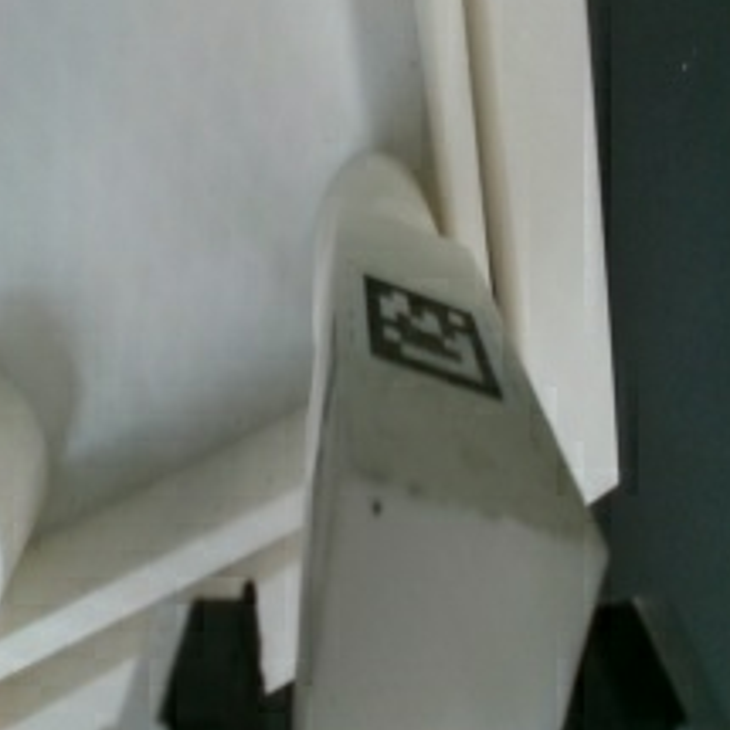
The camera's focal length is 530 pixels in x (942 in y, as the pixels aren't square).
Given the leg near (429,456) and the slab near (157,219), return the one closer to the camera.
the leg
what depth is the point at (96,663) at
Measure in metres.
about 0.148 m
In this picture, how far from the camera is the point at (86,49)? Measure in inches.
about 5.3 in
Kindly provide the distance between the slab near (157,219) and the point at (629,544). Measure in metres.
about 0.164 m
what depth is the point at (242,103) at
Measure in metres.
about 0.140 m
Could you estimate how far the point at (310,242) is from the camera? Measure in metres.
about 0.149 m
